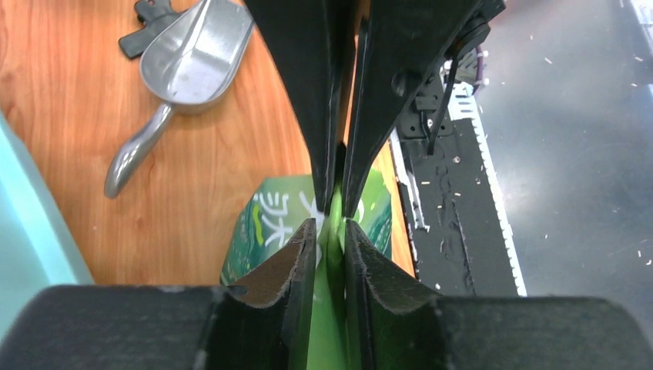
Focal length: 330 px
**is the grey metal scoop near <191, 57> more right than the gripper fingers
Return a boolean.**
False

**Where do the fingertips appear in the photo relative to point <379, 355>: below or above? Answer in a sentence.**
The fingertips appear above point <379, 355> in the photo.

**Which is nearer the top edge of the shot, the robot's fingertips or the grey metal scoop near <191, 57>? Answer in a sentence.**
The grey metal scoop near <191, 57> is closer to the top edge than the robot's fingertips.

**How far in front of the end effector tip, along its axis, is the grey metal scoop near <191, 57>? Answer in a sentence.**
Along the gripper's pointing direction, the grey metal scoop near <191, 57> lies ahead of the fingertips by 9.2 inches.

